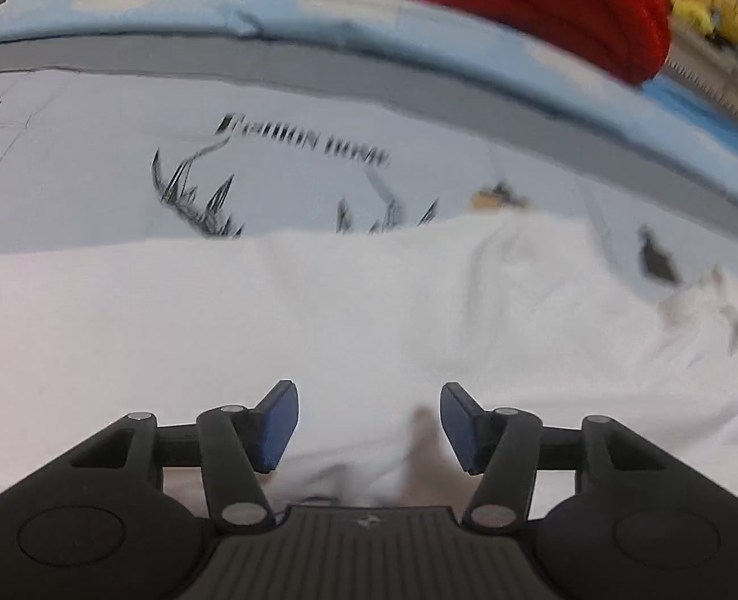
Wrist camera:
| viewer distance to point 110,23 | 301 mm |
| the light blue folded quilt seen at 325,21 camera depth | 341 mm |
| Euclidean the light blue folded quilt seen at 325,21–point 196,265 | 291 mm |
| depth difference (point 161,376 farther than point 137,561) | 118 mm |
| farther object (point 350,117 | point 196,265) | point 350,117 |
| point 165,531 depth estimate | 53 mm |
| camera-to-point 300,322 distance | 194 mm |
